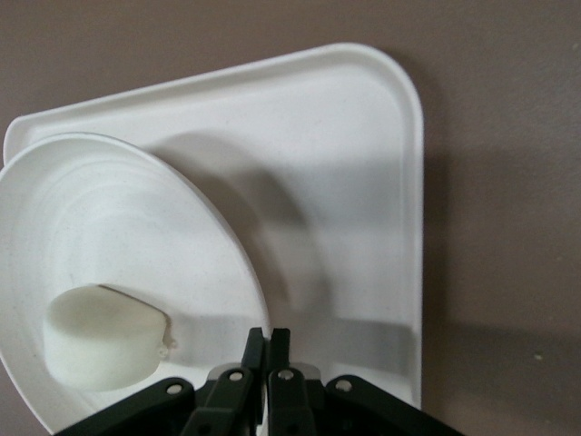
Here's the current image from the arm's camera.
In this photo, does the plate at (118, 236) lie less than 100mm from the point the shot was taken from?
=> nope
In this picture, how far from the camera is the bun at (104, 351)? (in millimeters) Digits only.
=> 169
which is nearer, pixel (154, 146) or pixel (375, 201)
=> pixel (375, 201)
What's the depth to pixel (363, 249)? (in millimeters) Digits only.
=> 154
How far off is the tray at (344, 182) from whoever took this picture? (in millimeters) Digits only.
=> 154
Give me the depth of pixel (155, 27). (in millimeters) Digits only.
=> 196
What is the depth value of pixel (427, 206)? (in millimeters) Digits only.
=> 140
